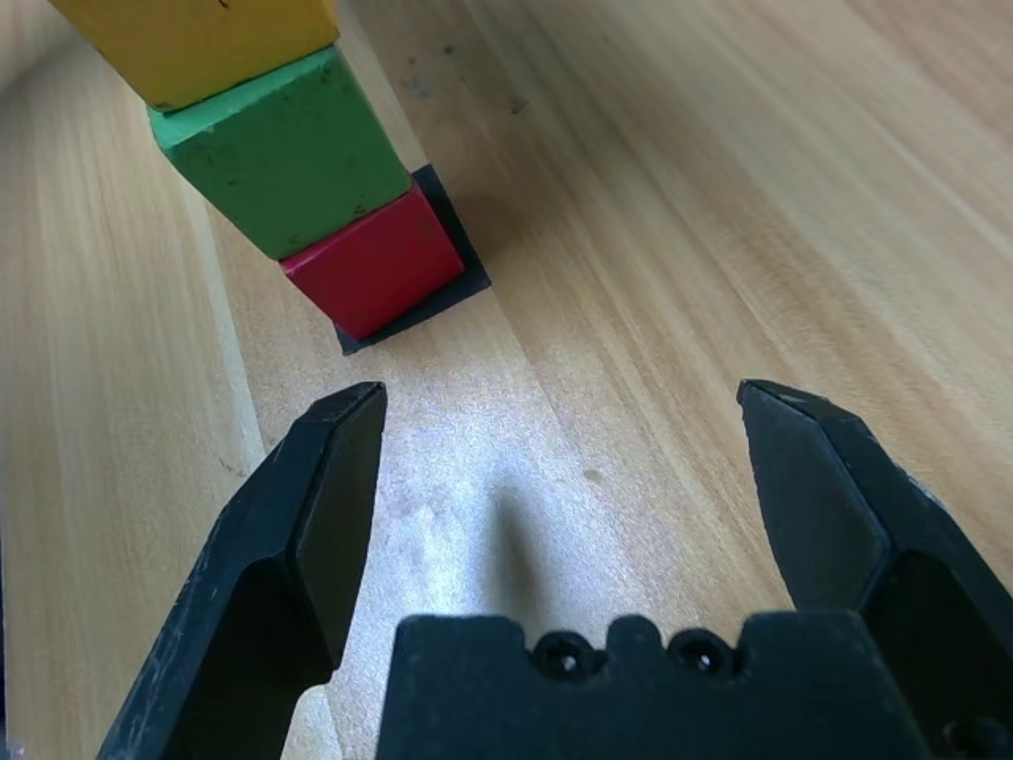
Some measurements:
(1) Planning a pinch grasp on the red block @ x=377, y=268: how wide is it? I need it in cm. Tell me briefly.
Solution: About 4.0 cm.
(2) Figure out whether the red block @ x=377, y=268 or the green block @ x=287, y=157 is nearer the camera. Tell me briefly.
Solution: The green block, I think.
(3) Give an estimate of the distance between the green block @ x=287, y=157 and the red block @ x=377, y=268. I need it in cm. Tell me briefly.
Solution: Around 4.2 cm, point to point.
(4) Give me the depth of the yellow block @ x=216, y=40. I need it in cm. Tell me briefly.
Solution: 11.3 cm from the camera.
